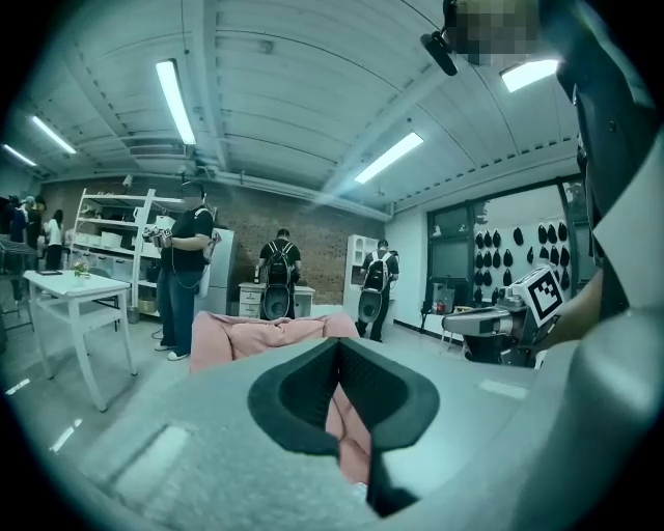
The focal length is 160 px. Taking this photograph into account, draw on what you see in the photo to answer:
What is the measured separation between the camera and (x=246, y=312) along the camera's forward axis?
85.62 inches

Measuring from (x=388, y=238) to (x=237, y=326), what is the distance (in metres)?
3.80

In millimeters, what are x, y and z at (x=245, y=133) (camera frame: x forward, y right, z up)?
(1664, -1267, 1787)

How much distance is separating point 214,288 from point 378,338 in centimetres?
262.1

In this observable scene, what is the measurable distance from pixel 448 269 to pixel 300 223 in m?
3.12

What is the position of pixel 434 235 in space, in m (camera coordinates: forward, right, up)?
(3.018, 2.114, 0.514)

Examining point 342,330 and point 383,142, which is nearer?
point 342,330

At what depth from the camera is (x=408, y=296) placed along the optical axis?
3140 mm

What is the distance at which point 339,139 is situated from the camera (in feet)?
6.08

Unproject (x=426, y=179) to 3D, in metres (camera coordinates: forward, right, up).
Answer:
(2.480, 1.694, 1.484)

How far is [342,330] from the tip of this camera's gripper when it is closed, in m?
0.68

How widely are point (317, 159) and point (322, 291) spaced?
8.345ft

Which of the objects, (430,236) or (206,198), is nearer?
(206,198)

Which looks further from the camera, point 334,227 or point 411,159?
point 334,227

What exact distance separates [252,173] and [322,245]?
2079 millimetres

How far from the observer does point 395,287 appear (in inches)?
135.87

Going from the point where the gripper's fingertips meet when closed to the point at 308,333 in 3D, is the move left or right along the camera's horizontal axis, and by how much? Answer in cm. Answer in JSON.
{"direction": "left", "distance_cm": 12.9}

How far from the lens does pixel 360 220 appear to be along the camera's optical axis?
375.4 centimetres

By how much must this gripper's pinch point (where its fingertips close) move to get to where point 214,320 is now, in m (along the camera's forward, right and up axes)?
(0.373, -0.465, -0.178)

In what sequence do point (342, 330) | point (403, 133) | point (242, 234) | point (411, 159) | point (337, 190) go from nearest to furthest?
point (342, 330) → point (403, 133) → point (411, 159) → point (242, 234) → point (337, 190)

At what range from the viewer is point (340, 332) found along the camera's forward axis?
71.1 cm

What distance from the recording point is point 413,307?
2.98 metres

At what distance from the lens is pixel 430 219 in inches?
122.67

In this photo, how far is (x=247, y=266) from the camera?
265.4 cm

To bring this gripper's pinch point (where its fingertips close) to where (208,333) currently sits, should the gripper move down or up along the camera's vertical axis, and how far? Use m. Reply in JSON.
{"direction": "down", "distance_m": 0.208}

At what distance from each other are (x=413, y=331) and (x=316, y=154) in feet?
11.90

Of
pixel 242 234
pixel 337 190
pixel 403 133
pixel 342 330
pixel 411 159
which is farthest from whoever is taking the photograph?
pixel 337 190
